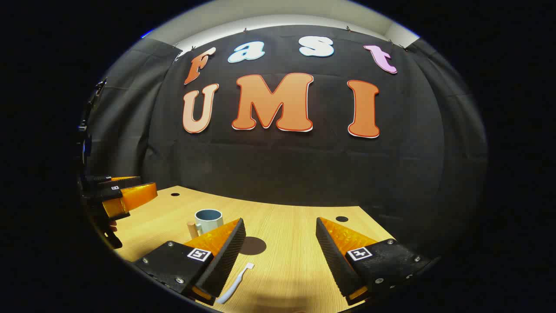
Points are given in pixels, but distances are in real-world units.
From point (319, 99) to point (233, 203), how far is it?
2.003 ft

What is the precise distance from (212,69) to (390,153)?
42.32 inches

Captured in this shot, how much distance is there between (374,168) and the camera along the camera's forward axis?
48.4cm

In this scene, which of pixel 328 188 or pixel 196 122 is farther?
pixel 196 122

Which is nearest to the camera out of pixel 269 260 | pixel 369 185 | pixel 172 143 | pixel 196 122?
pixel 269 260

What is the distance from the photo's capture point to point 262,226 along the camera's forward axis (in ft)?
1.28

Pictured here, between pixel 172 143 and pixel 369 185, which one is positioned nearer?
pixel 369 185

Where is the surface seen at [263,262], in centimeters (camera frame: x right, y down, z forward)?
(-3.4, 24.7, 22.3)

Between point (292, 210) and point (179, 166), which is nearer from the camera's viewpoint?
point (292, 210)

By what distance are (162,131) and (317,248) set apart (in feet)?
3.72

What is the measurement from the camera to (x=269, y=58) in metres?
0.52

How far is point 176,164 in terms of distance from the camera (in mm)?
728

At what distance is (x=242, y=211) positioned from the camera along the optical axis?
19.44 inches

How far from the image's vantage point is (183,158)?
0.70 metres

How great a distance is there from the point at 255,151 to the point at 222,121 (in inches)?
9.75

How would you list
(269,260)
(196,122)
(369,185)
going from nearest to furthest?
(269,260) < (369,185) < (196,122)

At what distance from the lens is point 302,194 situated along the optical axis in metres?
0.57

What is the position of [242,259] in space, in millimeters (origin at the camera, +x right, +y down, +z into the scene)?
(-82, 246, 224)

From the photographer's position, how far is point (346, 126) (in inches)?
19.28

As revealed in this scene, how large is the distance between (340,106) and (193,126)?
0.75m

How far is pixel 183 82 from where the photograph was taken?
65.8 centimetres

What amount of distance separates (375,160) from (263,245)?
53.1 cm

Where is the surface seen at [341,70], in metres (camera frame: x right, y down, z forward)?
(0.275, -0.455, 0.449)
